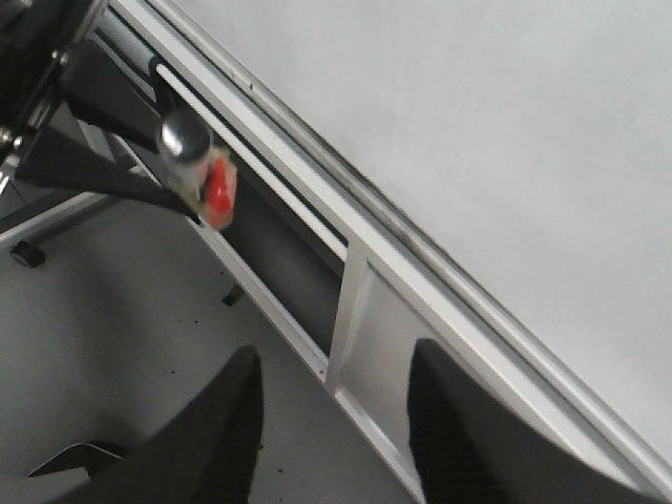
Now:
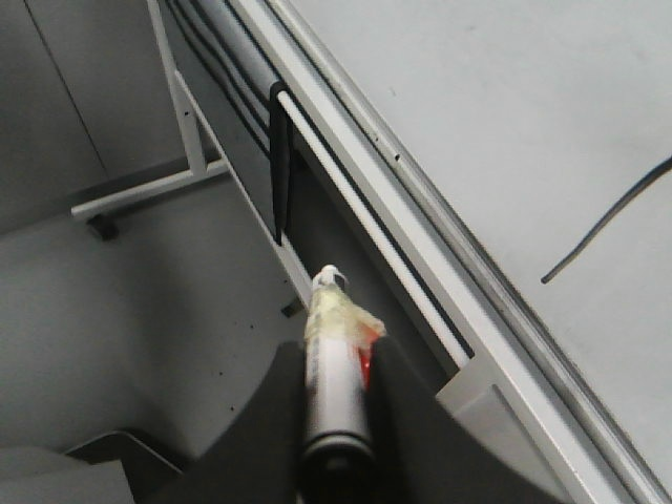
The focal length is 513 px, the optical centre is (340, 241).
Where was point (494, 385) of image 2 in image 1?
[367, 262]
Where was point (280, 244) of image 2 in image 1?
[200, 223]
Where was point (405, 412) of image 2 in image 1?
on the gripper
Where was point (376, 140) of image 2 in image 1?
[233, 76]
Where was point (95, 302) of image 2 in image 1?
[32, 328]
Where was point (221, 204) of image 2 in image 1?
[145, 212]
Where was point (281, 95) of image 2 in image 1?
[159, 67]
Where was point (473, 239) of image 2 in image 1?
[318, 136]
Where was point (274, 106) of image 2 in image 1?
[156, 80]
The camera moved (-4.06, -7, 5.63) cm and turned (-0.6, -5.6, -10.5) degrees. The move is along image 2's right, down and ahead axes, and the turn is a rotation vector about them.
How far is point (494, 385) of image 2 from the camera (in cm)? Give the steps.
In image 1: (367, 262)
Lens distortion: small
With the camera's turn undone = (367, 262) rotated by (0.6, 5.6, 10.5) degrees = (414, 266)
Parallax in y = 266 - 385 = -119 px
Pixels from centre = 266 - 241 = 25 px
Depth = (focal length × move down - pixels from centre × move ahead) / parallax = (513 × (-7) - 25 × 5.63) / (-119) = (-3591 - 140.75) / (-119) = -3731.75 / (-119) = 31.4 cm
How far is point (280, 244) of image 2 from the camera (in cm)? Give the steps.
In image 1: (200, 223)
Lens distortion: small
With the camera's turn undone = (200, 223) rotated by (0.6, 5.6, 10.5) degrees = (258, 198)
Parallax in y = 198 - 244 = -46 px
Pixels from centre = 198 - 241 = -43 px
Depth = (focal length × move down - pixels from centre × move ahead) / parallax = (513 × (-7) - (-43) × 5.63) / (-46) = (-3591 - (-242.09)) / (-46) = -3348.91 / (-46) = 72.8 cm
